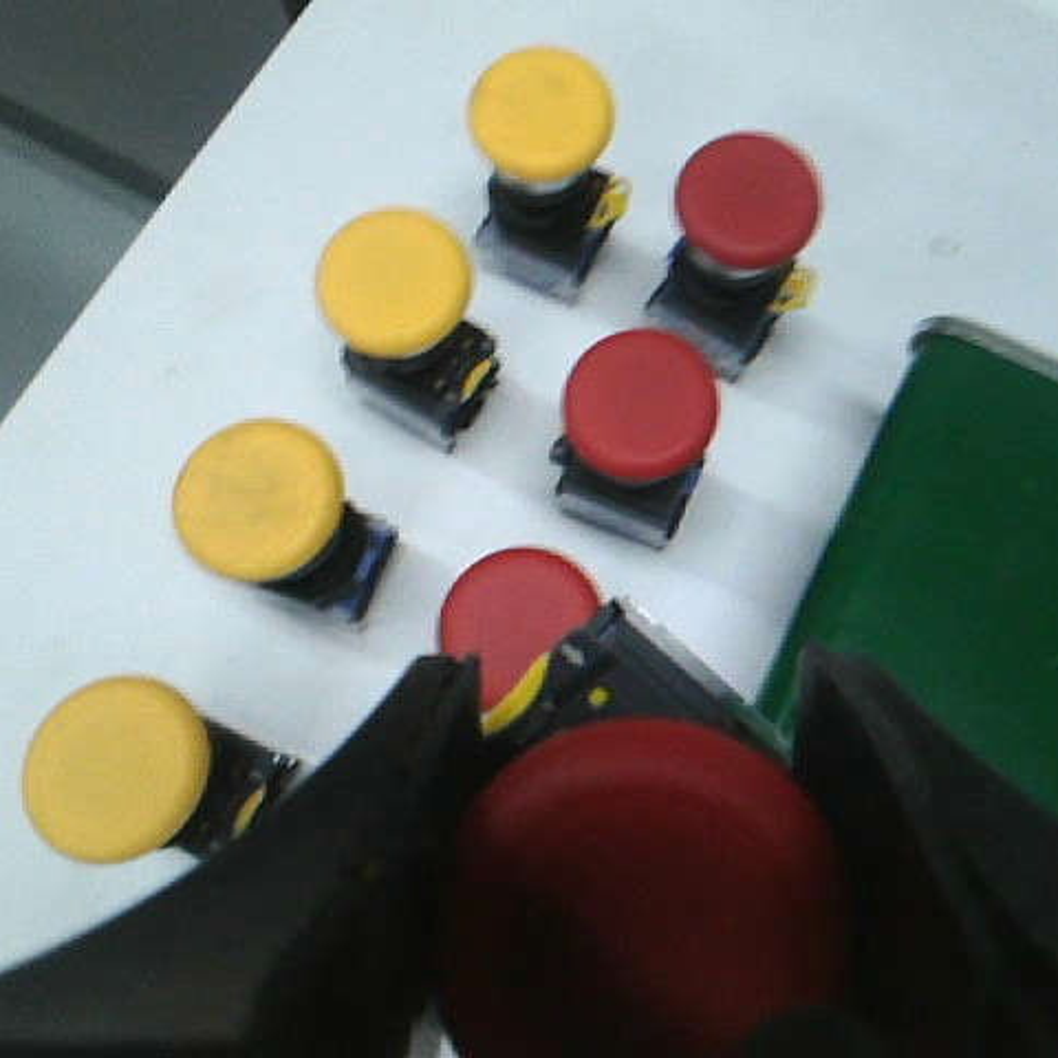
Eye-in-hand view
[request] The red button at (748, 188) would fall on which page of a book spread, right or left, if the image is printed as-is?
[reply] right
[request] If the robot clears objects from right to left in the image, which does it pick first, the red button at (748, 188) or the yellow button at (120, 754)?
[reply] the red button
